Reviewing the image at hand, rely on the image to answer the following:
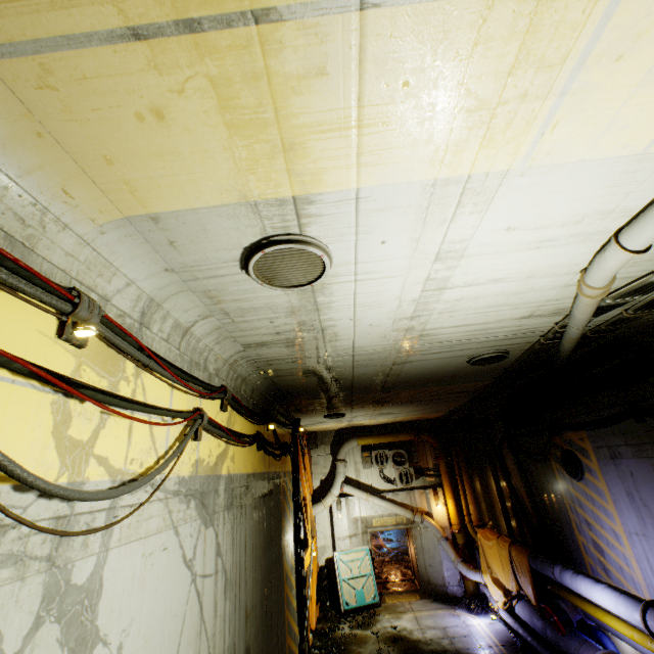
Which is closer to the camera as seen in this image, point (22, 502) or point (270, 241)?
point (22, 502)

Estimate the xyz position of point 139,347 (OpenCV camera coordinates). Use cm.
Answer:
(-172, 19, 300)

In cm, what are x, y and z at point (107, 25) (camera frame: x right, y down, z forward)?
(-96, -132, 143)

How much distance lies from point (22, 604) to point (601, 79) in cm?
435

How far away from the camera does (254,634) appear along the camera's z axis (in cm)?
539

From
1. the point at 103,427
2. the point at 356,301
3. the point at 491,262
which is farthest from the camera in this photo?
the point at 356,301

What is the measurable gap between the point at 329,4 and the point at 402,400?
10.4m

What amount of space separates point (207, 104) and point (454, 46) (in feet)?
4.27

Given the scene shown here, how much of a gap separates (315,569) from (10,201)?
630 inches

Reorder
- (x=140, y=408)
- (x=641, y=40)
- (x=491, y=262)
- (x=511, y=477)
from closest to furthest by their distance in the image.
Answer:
(x=641, y=40) → (x=140, y=408) → (x=491, y=262) → (x=511, y=477)

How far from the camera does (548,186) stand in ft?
8.42

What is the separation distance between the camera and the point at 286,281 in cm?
336

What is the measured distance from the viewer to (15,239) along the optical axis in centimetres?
199

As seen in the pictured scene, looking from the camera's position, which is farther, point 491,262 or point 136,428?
point 491,262

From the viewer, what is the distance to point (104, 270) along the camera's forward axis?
8.73 feet

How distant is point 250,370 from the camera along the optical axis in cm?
607

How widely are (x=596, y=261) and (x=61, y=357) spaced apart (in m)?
4.87

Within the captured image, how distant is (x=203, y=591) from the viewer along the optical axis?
12.6 ft

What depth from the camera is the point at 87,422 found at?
2.39 metres

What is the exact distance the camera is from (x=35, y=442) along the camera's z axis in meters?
1.97

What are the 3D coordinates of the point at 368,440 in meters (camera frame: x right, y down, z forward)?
(2.02, 5.55, 15.92)

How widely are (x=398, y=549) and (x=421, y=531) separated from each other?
7.99 m

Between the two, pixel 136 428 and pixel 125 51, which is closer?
pixel 125 51
